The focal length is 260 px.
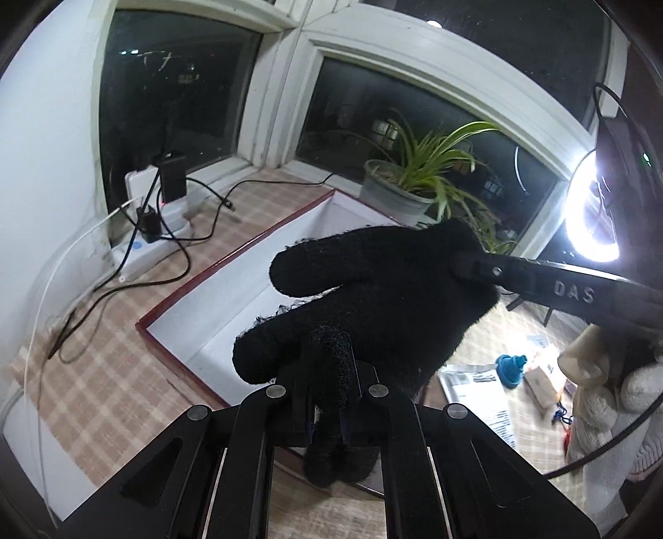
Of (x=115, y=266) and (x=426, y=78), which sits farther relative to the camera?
(x=426, y=78)

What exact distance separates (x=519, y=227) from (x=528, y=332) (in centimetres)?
26.5

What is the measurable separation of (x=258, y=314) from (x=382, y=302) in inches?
7.24

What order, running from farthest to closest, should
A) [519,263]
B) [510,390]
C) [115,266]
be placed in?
1. [510,390]
2. [115,266]
3. [519,263]

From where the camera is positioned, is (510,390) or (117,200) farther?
(510,390)

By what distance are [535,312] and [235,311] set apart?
68.6 cm

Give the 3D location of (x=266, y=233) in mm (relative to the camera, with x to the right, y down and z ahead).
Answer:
(-57, -40, 236)

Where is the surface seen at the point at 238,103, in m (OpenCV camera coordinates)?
(-0.189, -0.371, 0.434)

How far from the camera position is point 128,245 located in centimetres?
25.3

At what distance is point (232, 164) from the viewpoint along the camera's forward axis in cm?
50.3

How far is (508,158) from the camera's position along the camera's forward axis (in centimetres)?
42.5

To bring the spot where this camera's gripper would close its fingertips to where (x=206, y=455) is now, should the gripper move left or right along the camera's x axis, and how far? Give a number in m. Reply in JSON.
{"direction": "left", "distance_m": 0.035}

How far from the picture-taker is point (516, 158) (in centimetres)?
41.6

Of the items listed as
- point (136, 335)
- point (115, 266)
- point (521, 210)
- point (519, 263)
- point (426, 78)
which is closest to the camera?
point (519, 263)

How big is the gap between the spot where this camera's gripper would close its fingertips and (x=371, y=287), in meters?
0.038

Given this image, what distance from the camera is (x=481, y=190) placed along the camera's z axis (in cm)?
49.7

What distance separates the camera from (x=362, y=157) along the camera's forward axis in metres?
0.559

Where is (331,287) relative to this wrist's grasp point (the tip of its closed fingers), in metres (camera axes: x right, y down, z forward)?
(0.003, -0.028, 0.009)

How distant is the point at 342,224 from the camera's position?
369 millimetres

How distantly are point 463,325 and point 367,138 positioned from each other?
0.513m

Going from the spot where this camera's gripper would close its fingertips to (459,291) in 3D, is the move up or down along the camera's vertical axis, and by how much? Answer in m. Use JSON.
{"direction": "up", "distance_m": 0.025}

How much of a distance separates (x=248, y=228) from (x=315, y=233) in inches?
4.45

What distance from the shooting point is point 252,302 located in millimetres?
289

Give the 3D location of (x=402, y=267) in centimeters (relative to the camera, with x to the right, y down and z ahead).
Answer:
(4.5, -0.5, 14.8)

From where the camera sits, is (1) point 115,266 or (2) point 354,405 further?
(1) point 115,266

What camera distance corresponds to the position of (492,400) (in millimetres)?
256

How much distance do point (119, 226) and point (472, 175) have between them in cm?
68.1
